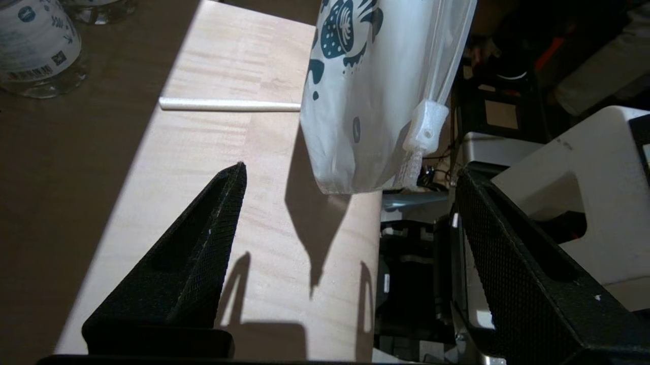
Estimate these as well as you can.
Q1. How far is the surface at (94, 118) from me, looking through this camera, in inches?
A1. 10.4in

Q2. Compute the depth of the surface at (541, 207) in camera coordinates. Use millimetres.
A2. 362mm

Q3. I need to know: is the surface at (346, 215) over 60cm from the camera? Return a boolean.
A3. false

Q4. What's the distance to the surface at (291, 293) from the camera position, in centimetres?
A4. 24.1cm

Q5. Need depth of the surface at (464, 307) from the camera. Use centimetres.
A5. 42.8cm

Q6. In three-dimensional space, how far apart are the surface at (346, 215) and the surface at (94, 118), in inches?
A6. 8.5in

